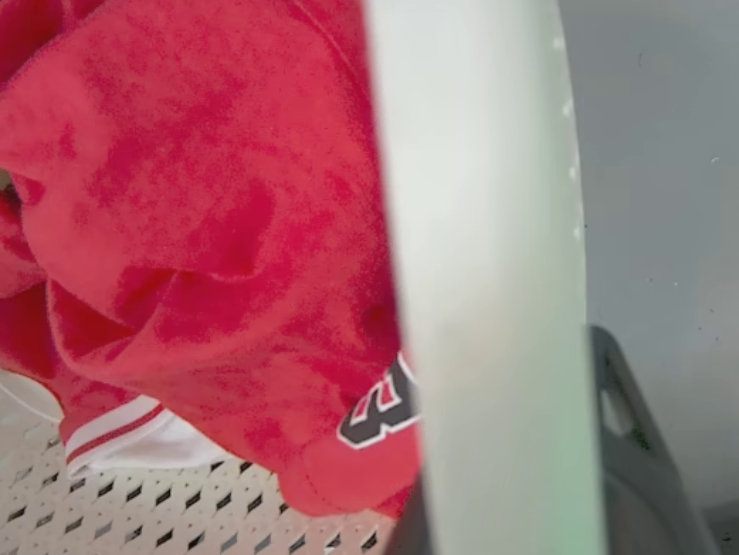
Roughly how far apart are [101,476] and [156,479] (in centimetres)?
2.0

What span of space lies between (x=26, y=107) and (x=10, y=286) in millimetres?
73

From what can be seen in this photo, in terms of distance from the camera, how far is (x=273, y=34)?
164mm

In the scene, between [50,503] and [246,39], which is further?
[50,503]

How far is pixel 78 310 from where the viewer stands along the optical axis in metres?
0.19

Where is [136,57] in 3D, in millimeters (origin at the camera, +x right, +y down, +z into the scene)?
(-48, -46, 164)

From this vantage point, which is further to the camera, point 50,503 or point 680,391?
point 680,391

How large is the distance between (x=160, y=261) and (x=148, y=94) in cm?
3.6

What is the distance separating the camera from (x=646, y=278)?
17.02 inches

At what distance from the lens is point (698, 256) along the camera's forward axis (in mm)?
414

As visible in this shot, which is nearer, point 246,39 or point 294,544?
point 246,39

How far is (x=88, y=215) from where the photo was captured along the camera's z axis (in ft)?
0.56

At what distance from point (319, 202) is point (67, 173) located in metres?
0.05

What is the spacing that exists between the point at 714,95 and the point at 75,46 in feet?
1.08

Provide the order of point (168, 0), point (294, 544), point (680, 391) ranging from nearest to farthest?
point (168, 0), point (294, 544), point (680, 391)

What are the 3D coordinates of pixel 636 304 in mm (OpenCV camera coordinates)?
(175, 17, 444)

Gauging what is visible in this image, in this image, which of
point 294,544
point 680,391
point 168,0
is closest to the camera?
point 168,0

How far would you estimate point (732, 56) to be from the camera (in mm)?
356

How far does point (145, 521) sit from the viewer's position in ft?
0.86

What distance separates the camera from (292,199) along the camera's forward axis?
0.546 ft

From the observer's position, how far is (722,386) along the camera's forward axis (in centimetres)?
43.9

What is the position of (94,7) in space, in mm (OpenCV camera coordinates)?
(-60, -61, 177)

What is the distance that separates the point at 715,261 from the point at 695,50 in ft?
0.43
